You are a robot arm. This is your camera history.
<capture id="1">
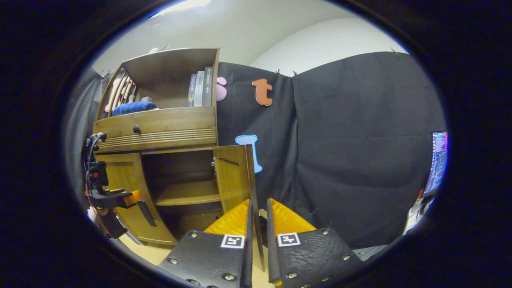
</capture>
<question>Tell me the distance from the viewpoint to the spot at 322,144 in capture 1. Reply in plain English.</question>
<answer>Seen from the camera, the spot at 322,144 in capture 1 lies at a depth of 86.6 centimeters.</answer>
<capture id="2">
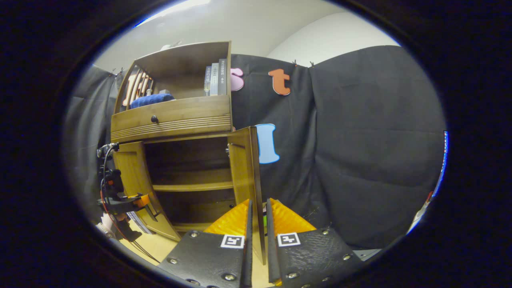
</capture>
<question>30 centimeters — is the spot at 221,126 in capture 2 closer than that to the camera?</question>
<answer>no</answer>
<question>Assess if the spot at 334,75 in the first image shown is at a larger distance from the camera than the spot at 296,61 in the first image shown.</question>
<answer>no</answer>
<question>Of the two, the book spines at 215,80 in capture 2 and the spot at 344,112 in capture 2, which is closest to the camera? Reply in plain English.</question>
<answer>Out of the book spines at 215,80 in capture 2 and the spot at 344,112 in capture 2, closest to the camera is the book spines at 215,80 in capture 2.</answer>
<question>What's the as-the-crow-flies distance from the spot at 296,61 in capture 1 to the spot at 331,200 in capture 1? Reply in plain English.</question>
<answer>Going straight from the spot at 296,61 in capture 1 to the spot at 331,200 in capture 1 covers 161.2 centimeters.</answer>
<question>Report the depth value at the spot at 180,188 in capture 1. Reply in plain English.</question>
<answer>From where the picture was taken, the spot at 180,188 in capture 1 is about 54.8 centimeters away.</answer>
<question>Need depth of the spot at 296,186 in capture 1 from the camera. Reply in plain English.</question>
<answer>In camera coordinates, the spot at 296,186 in capture 1 has a depth of 107.2 centimeters.</answer>
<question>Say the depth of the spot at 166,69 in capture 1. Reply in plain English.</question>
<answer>In camera coordinates, the spot at 166,69 in capture 1 has a depth of 45.2 centimeters.</answer>
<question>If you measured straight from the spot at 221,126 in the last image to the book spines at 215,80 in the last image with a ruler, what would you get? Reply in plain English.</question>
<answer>The spot at 221,126 in the last image and the book spines at 215,80 in the last image are 30.0 centimeters apart.</answer>
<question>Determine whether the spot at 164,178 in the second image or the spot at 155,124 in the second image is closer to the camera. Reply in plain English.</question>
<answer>Depth-wise, of the spot at 164,178 in the second image and the spot at 155,124 in the second image, the nearer is the spot at 155,124 in the second image.</answer>
